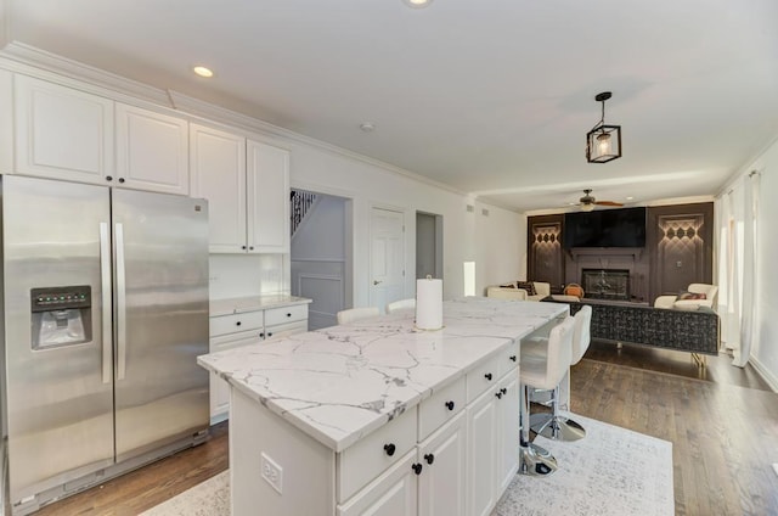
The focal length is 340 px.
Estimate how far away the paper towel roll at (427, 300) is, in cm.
196.9
